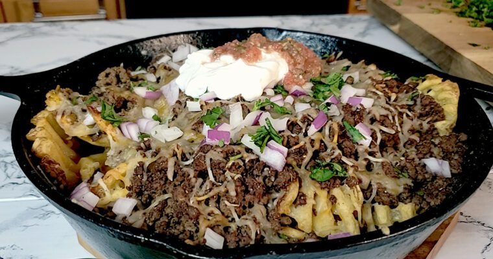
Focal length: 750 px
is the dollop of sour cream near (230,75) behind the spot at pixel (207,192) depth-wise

Yes.

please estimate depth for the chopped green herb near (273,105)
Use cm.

Around 45.9 centimetres.

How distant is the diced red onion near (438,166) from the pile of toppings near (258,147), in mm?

Around 108 millimetres.

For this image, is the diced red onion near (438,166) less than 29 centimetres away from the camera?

No.

